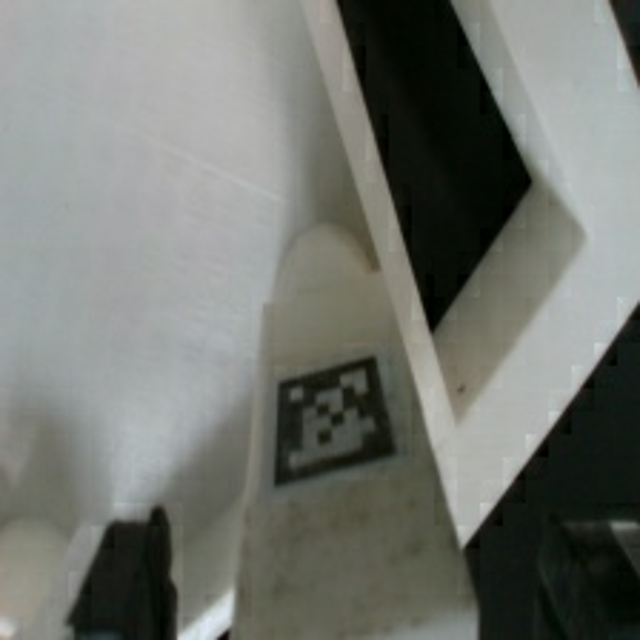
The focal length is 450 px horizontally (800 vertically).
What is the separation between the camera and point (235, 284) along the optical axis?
13.8cm

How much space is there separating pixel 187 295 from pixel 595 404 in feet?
0.459

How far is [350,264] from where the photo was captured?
0.390 ft

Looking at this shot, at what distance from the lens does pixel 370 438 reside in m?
0.078

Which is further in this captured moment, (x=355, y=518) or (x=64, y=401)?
(x=64, y=401)

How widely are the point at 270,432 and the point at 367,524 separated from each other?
0.021 meters

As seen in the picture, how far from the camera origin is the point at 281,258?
137 mm

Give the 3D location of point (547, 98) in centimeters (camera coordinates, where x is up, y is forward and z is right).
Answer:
(2.8, 10.5, 5.2)

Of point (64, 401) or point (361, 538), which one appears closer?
point (361, 538)

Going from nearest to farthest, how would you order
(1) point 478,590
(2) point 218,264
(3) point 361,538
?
(3) point 361,538 < (2) point 218,264 < (1) point 478,590

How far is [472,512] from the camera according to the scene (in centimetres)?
13.1

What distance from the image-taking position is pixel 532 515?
0.168 meters

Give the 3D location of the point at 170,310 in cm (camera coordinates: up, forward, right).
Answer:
(0.1, 13.8, -4.7)

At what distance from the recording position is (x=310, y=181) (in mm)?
132

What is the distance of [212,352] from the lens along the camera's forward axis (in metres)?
0.142

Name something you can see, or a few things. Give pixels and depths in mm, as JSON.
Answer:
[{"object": "leg", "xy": [344, 430], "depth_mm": 82}, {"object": "panel", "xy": [144, 258], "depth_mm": 134}]

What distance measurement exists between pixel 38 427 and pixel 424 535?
0.112m

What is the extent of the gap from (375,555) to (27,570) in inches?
4.79
